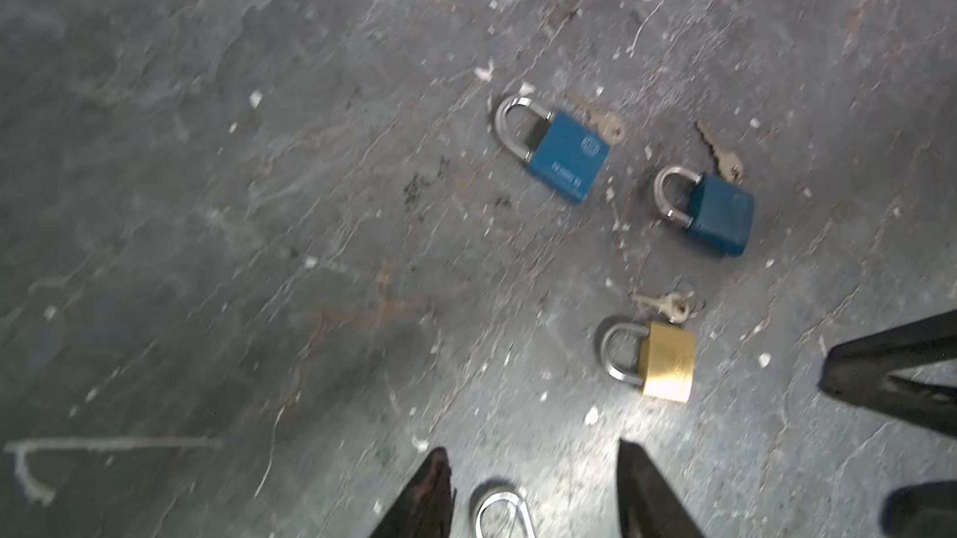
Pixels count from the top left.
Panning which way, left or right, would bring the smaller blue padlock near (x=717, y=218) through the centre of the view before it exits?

right

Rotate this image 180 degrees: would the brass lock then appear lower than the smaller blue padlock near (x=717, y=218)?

no

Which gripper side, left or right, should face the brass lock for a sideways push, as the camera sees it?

right

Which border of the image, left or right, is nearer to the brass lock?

right

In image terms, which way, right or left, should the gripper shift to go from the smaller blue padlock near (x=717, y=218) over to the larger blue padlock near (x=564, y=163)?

left

